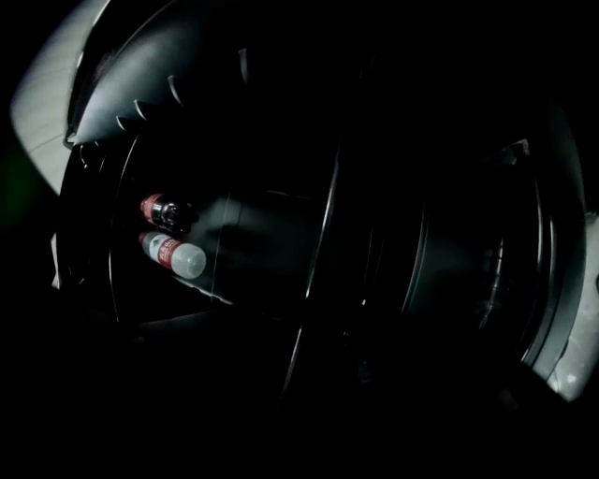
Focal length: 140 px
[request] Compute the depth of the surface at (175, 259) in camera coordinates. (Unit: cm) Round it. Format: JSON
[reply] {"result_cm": 21}
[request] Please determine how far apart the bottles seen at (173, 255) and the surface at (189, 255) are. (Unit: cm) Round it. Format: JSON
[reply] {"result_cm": 3}
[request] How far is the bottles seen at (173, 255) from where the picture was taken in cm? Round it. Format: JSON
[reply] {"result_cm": 21}
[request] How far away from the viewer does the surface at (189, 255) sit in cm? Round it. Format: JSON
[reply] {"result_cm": 22}
